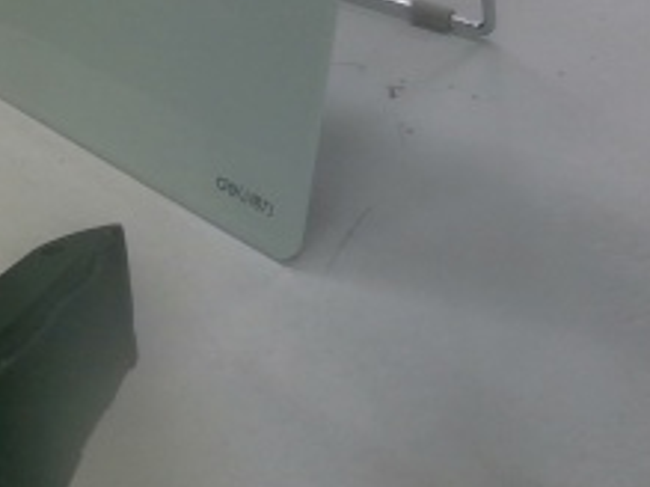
[request] What's the camera depth reading for point (34, 57), in centimeters? No need to be exact. Say it as you would aloud.
[reply] twenty-three centimetres
[request] distance camera point (63, 417)
In centimeters, please. No need to be exact. Say it as you would aloud.
[reply] eight centimetres
[request] Quick one: depth of point (271, 322), in centimeters? No need to be exact. Say it as you would aloud.
[reply] seventeen centimetres
[request] Let me know the depth of point (57, 390). In centimeters, please. No need to be exact. Say it as you would aloud.
[reply] seven centimetres
